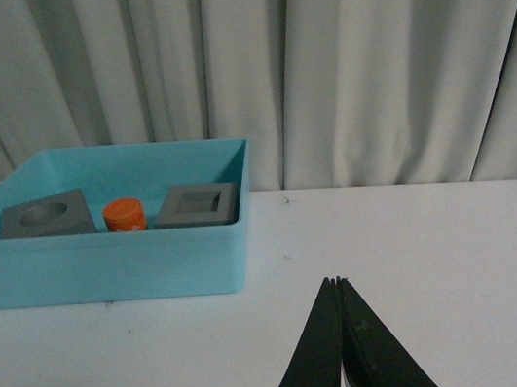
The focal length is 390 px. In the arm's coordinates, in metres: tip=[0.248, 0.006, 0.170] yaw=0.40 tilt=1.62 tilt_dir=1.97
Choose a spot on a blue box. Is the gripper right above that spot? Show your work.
Blue box: pixel (75, 268)
Spot straight below the gripper: below the picture
Error right in the picture ≈ -0.244 m
Error up in the picture ≈ 0.252 m
Picture right, in the arm's axes = (cos(yaw), sin(yaw)) = (cos(0.40), sin(0.40)) = (0.921, 0.389)
Picture up, in the arm's axes = (-sin(yaw), cos(yaw)) = (-0.389, 0.921)
Move = error right · picture right + error up · picture up = -0.244 · (0.921, 0.389) + 0.252 · (-0.389, 0.921) = (-0.323, 0.137) m
New position = tip + move = (0.248, 0.006) + (-0.323, 0.137) = (-0.075, 0.143) m
Length of the move = √((-0.323)² + 0.137²) = 0.351 m
Lined up (within 0.02 m)? 0.351 ≥ 0.02, so no
